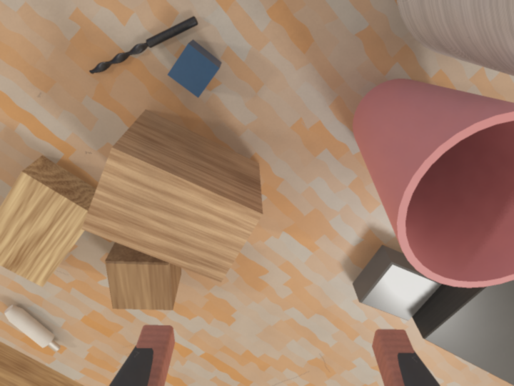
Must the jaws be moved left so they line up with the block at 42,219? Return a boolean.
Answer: True
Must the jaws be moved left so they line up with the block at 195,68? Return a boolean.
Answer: True
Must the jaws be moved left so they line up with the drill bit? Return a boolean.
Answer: True
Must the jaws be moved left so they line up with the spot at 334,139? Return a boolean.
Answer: False
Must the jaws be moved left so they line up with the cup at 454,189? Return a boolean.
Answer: False
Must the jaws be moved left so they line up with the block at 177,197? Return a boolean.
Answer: True
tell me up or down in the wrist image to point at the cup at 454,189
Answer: Up.
